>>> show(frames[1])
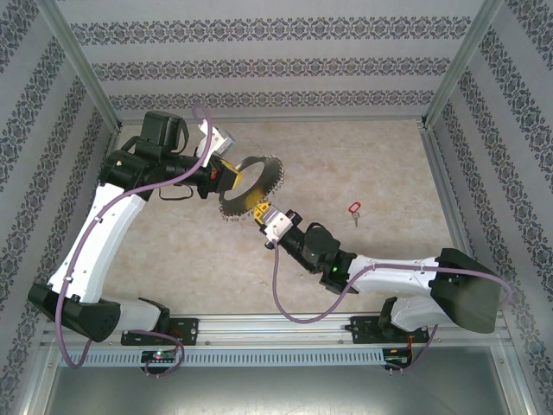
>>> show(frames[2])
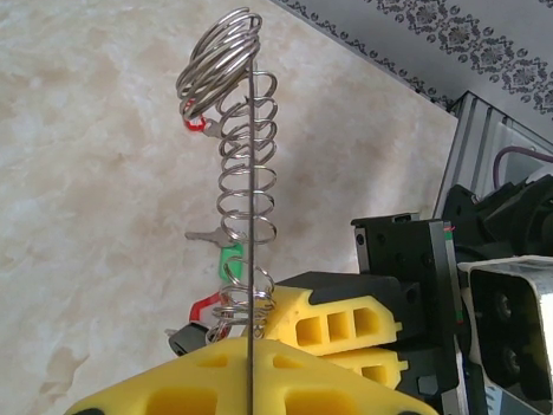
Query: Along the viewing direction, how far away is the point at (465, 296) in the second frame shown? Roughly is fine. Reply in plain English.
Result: The point at (465, 296) in the second frame shown has a depth from the camera of 196mm.
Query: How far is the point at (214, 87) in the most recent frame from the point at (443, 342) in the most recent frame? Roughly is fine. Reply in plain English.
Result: Taking depth into account, the point at (214, 87) in the most recent frame and the point at (443, 342) in the most recent frame are 144mm apart.
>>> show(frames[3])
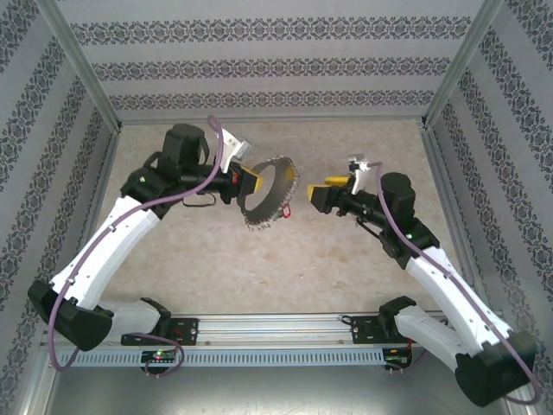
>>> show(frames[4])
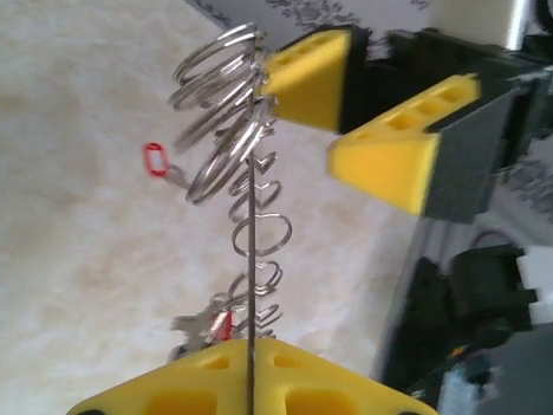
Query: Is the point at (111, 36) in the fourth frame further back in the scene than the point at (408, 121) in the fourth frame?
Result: Yes
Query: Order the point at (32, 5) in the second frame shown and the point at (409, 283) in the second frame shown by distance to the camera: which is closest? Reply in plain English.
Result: Of the point at (32, 5) in the second frame shown and the point at (409, 283) in the second frame shown, nearest the camera position is the point at (409, 283) in the second frame shown.
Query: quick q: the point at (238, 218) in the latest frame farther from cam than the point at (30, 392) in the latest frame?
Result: Yes
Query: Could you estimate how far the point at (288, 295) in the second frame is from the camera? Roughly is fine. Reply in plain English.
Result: From where the picture was taken, the point at (288, 295) in the second frame is about 188mm away.
